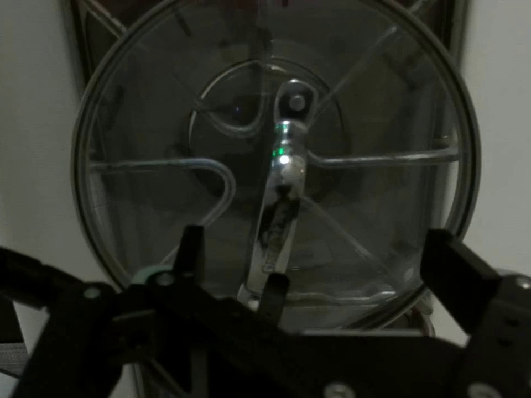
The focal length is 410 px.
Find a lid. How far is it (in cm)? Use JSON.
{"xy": [279, 101], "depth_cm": 17.7}
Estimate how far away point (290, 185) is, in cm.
16.3
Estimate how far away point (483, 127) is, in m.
0.240
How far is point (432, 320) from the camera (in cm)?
28.6
